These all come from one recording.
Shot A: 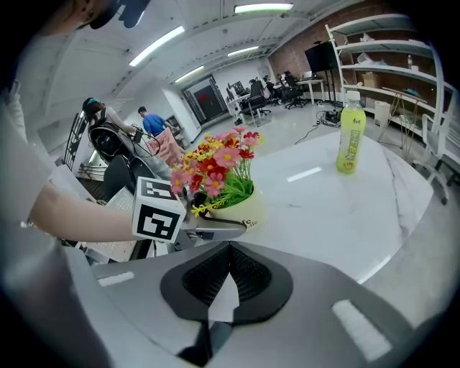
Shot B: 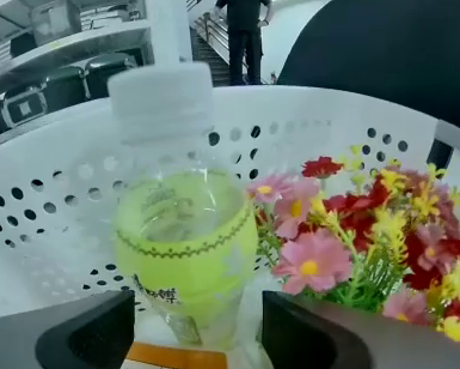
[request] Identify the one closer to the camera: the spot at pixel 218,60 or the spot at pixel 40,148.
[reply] The spot at pixel 40,148.
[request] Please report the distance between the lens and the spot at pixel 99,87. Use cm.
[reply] 81.5 cm.
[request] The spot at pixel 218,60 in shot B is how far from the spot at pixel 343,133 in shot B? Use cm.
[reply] 512.1 cm.
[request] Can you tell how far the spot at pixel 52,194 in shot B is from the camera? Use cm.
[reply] 7.5 cm.
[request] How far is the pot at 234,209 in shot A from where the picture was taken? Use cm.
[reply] 17.6 cm.
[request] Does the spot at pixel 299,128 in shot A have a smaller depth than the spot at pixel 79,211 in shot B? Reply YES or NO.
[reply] NO.
